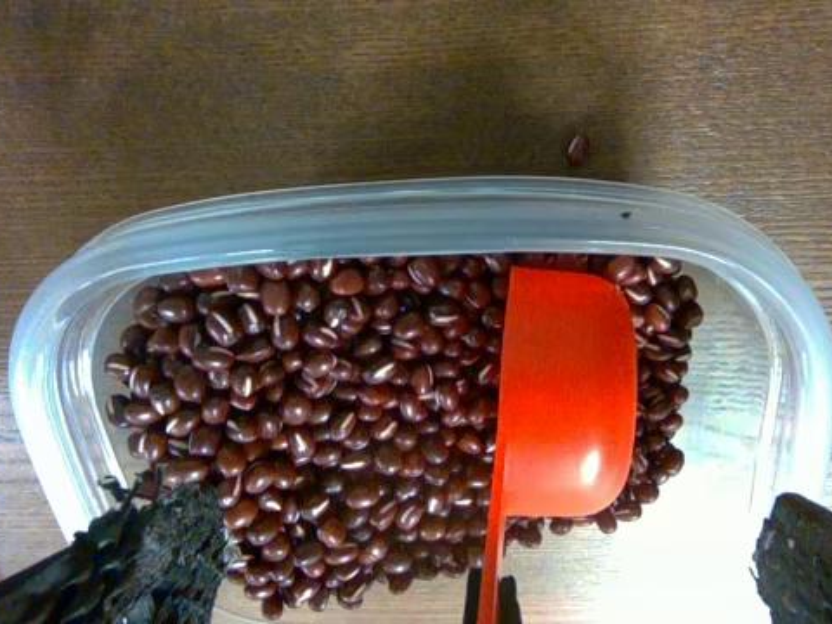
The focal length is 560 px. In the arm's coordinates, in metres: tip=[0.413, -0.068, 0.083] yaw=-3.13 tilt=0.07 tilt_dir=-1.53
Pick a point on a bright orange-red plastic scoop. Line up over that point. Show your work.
Bright orange-red plastic scoop: pixel (567, 352)
Spot straight below the gripper: (499, 453)
Offset right in the image ~ 0.013 m
Offset up in the image ~ 0.018 m
Image right, in the arm's axes = (cos(yaw), sin(yaw)) = (cos(-3.13), sin(-3.13)) = (-1.000, -0.012)
Image up, in the arm's axes = (-sin(yaw), cos(yaw)) = (0.012, -1.000)
Move = offset right * image right + offset up * image up = 0.013 * (-1.000, -0.012) + 0.018 * (0.012, -1.000) = (-0.013, -0.018) m
Target = tip + move = (0.413, -0.068) + (-0.013, -0.018) = (0.400, -0.086) m
Length of the move = sqrt((-0.013)**2 + (-0.018)**2) = 0.022 m
Already lined up (within 0.02 m)? 0.022 >= 0.02, so no
